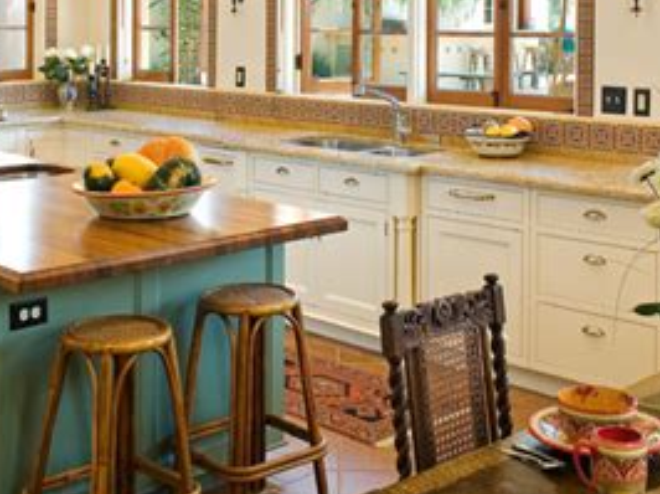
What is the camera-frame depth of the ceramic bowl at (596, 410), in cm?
216.4
